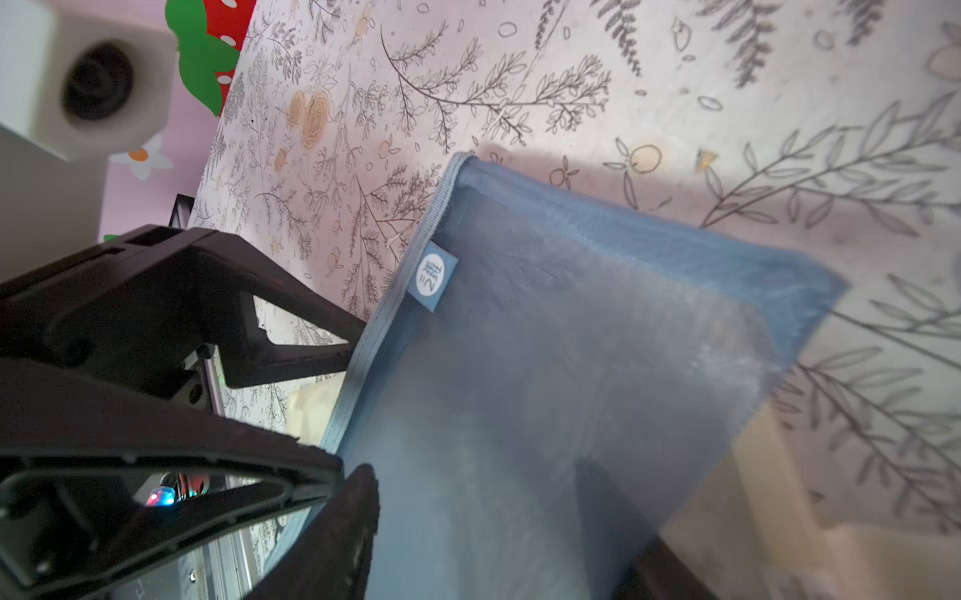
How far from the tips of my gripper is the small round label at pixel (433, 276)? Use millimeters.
Something like 75 millimeters.
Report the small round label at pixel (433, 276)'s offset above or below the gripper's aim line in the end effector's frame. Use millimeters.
Go 32 millimeters up.
